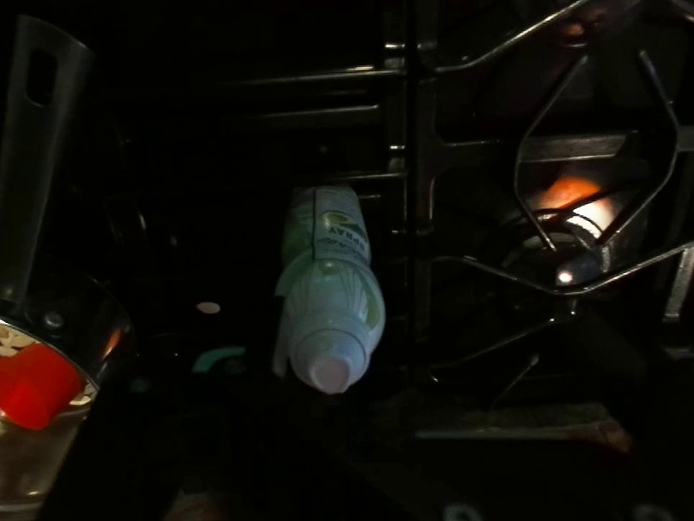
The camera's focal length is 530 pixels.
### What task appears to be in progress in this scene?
The scene suggests a kitchen task at a stove, although the exact action is not clear.

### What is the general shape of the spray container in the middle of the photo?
It is roughly cylindrical, with a rounded shoulder and a narrower cap.

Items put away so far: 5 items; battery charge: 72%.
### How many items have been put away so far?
5 items

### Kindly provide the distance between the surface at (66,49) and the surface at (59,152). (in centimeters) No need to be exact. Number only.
5

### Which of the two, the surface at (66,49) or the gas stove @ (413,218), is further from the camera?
gas stove @ (413,218)

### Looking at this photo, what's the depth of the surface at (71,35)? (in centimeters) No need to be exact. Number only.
21

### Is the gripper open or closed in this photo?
This cannot be determined, as no gripper is clearly visible.

